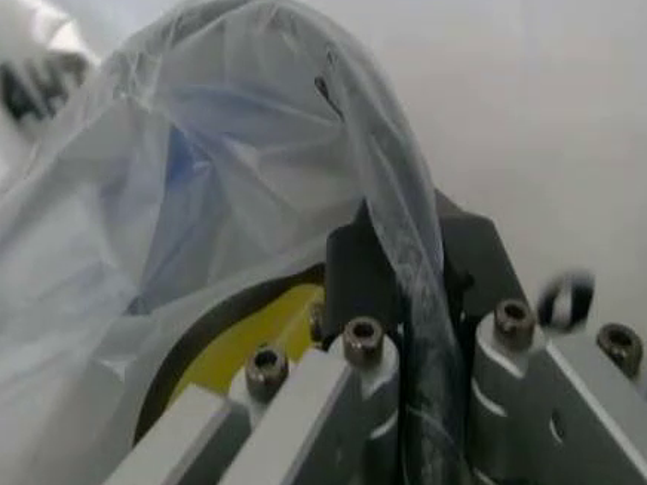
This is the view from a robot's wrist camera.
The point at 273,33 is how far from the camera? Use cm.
Depth: 13.1 centimeters.
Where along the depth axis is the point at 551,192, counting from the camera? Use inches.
It's about 15.6 inches away.
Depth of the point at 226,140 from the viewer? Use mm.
Somewhere near 159 millimeters.
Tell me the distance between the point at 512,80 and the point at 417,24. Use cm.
The distance is about 8.3 centimeters.
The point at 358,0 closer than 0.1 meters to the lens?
No.
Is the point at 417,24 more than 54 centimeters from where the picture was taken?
No.
